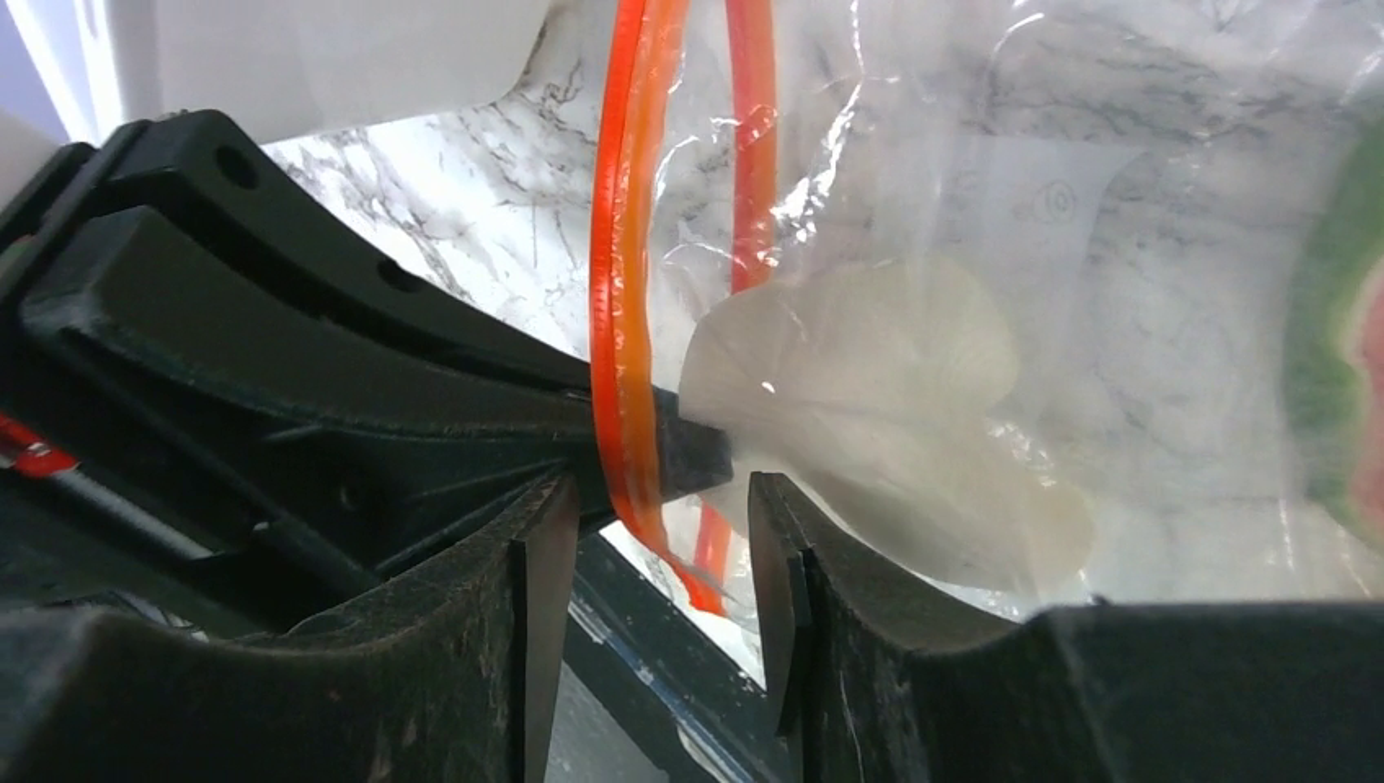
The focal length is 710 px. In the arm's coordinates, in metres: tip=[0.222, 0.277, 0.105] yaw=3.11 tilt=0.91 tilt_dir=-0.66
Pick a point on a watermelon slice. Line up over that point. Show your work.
Watermelon slice: pixel (1334, 341)
Where the gripper would land: (896, 373)
Gap right in the picture ≈ 0.093 m
Gap up in the picture ≈ 0.032 m
Picture right, in the arm's axes = (cos(yaw), sin(yaw)) = (cos(3.11), sin(3.11)) = (-1.000, 0.032)
Picture up, in the arm's axes = (-sin(yaw), cos(yaw)) = (-0.032, -1.000)
Move = gap right · picture right + gap up · picture up = 0.093 · (-1.000, 0.032) + 0.032 · (-0.032, -1.000) = (-0.094, -0.029) m
Target = tip + move = (0.222, 0.277) + (-0.094, -0.029) = (0.128, 0.248) m
Length of the move = √((-0.094)² + (-0.029)²) = 0.098 m
Lined up before the move (within 0.02 m)? 0.098 ≥ 0.02, so no
